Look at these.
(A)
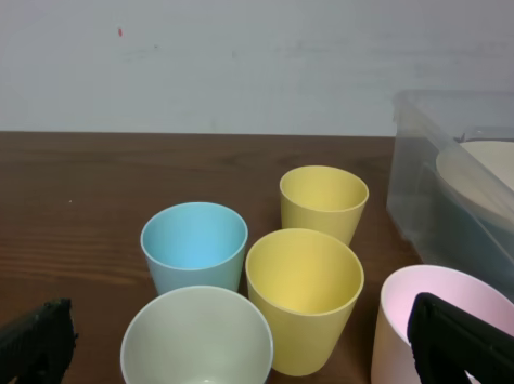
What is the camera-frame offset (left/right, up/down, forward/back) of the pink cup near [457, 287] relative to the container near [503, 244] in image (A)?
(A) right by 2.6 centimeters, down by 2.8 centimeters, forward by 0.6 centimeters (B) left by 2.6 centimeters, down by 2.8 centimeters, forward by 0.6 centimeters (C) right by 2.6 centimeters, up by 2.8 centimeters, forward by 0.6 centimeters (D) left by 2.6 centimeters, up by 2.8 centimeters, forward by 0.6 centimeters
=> (B) left by 2.6 centimeters, down by 2.8 centimeters, forward by 0.6 centimeters
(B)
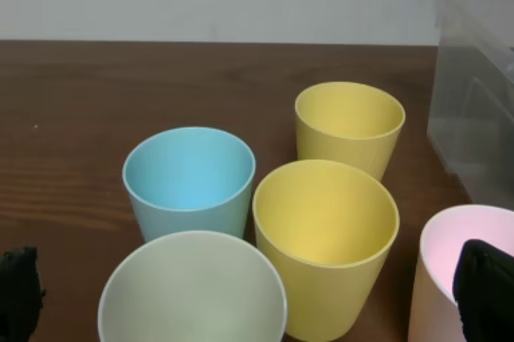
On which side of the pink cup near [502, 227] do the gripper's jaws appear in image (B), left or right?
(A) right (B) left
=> (B) left
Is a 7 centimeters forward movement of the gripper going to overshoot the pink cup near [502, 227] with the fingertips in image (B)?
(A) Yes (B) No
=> (B) No
